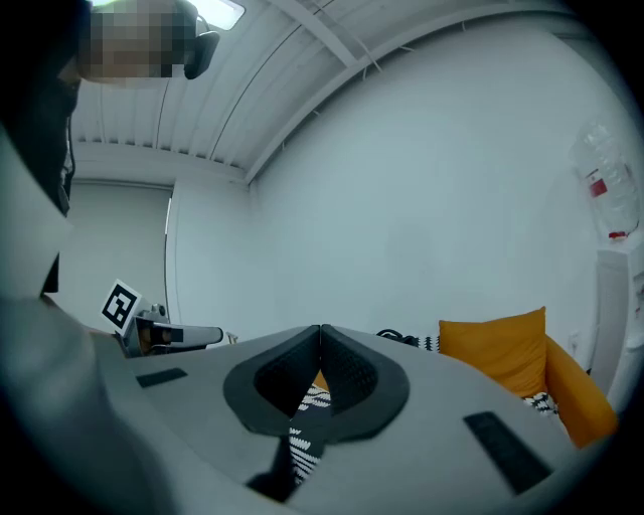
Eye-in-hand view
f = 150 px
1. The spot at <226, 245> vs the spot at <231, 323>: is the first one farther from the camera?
Yes.
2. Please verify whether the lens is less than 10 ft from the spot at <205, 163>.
Yes.
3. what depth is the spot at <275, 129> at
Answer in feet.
4.3 ft.
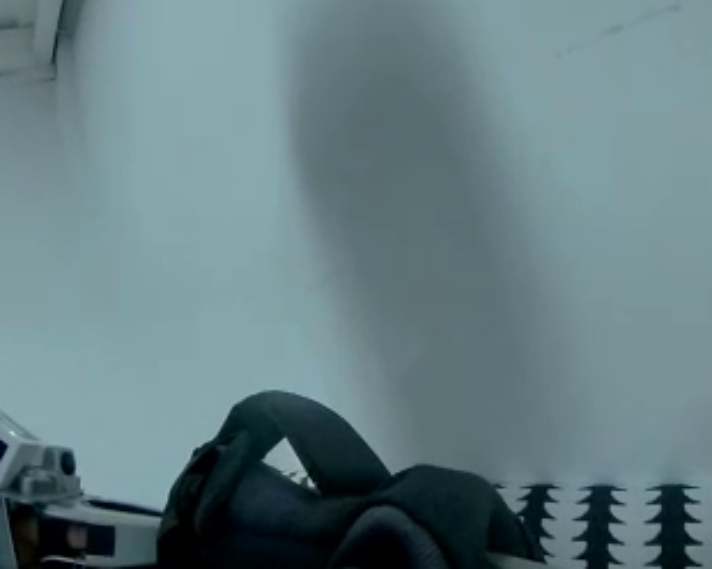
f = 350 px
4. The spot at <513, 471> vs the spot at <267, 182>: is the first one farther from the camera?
No.
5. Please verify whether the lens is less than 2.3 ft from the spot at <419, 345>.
Yes.
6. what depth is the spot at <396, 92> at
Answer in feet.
1.0 ft.
